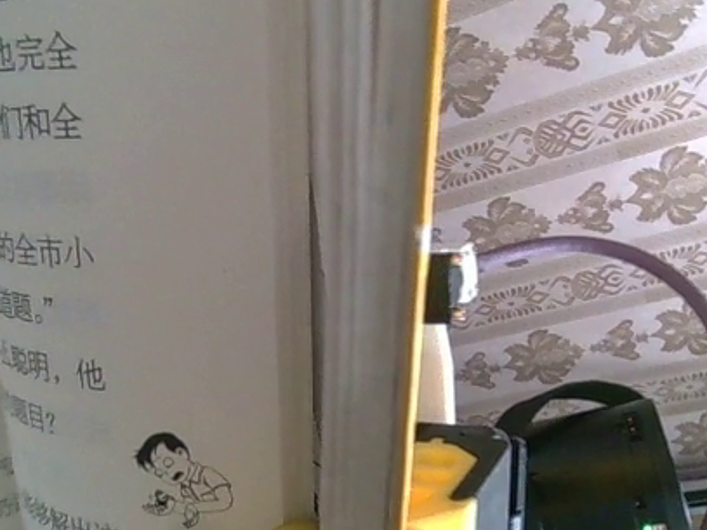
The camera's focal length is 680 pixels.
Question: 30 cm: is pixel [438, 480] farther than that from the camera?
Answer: no

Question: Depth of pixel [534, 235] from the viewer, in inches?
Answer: 22.7 in

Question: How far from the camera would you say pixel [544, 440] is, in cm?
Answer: 26.2 cm

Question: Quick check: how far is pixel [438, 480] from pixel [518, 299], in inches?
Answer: 18.6 in

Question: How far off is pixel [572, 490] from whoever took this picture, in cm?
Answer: 25.0 cm

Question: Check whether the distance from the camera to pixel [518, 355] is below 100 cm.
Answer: yes

